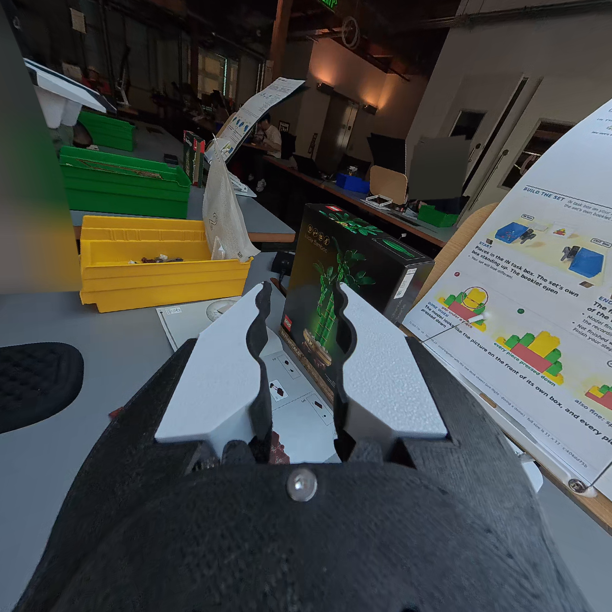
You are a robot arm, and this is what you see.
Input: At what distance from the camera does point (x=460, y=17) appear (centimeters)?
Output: Point (x=460, y=17) sits about 353.1cm away.
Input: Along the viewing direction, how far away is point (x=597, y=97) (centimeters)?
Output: Around 285.8cm.
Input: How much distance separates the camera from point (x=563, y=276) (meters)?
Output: I'd say 0.285m.
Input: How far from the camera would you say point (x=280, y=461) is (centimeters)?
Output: About 32.8cm.
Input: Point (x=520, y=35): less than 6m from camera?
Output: yes
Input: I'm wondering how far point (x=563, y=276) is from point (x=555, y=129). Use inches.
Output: 178.8in or so.
